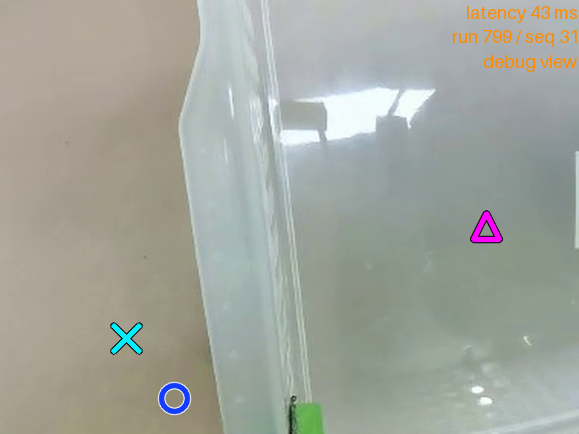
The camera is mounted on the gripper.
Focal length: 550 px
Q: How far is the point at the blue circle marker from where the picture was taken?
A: 0.207 m
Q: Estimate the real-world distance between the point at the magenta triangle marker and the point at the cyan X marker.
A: 0.142 m
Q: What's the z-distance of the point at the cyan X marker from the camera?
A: 0.204 m
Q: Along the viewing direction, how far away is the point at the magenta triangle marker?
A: 0.193 m
